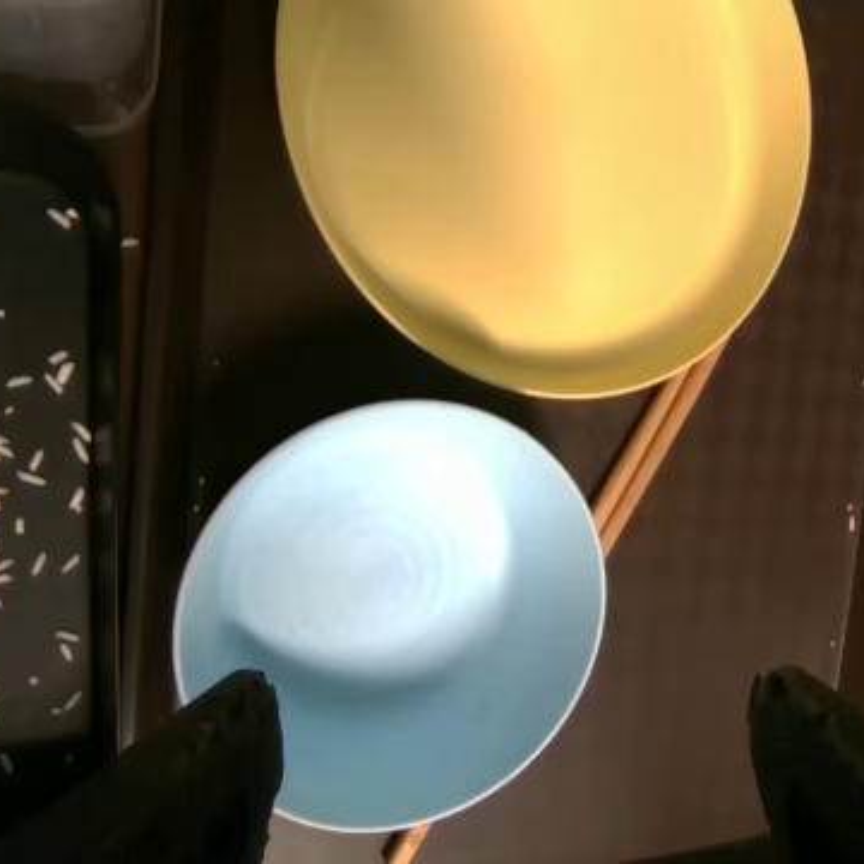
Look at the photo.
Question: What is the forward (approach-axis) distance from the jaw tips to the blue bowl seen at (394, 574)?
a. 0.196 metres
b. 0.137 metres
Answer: b

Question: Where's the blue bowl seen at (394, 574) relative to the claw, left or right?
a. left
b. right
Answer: a

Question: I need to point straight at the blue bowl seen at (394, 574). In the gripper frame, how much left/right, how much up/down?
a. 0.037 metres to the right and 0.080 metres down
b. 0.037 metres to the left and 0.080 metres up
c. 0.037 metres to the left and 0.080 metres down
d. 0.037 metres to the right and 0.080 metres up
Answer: c

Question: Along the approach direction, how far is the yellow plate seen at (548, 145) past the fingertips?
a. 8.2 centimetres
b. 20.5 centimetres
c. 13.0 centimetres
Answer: b

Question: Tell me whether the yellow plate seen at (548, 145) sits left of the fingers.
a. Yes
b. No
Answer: b

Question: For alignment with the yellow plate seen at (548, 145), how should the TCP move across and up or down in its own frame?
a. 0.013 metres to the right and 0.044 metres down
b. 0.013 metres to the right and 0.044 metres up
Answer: b

